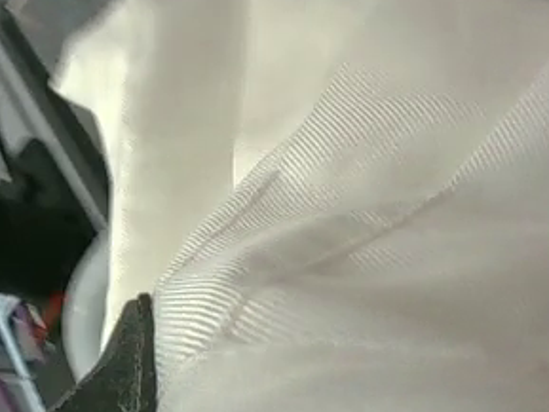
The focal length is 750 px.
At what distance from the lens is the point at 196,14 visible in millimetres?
244

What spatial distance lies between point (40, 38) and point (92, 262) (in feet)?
1.03

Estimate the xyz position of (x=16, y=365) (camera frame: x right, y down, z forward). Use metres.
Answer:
(-0.184, 0.114, 0.509)

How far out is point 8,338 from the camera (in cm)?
52.1

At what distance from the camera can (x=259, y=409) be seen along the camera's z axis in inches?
3.59

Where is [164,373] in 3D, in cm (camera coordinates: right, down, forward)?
(-1.6, 2.4, 10.4)

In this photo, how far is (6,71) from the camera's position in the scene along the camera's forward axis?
1.941 feet

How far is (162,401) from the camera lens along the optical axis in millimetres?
94

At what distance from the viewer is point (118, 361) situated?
108mm

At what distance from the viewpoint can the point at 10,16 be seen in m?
0.62

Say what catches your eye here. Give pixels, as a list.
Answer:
- cloth [430,196]

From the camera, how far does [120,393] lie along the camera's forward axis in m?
0.10
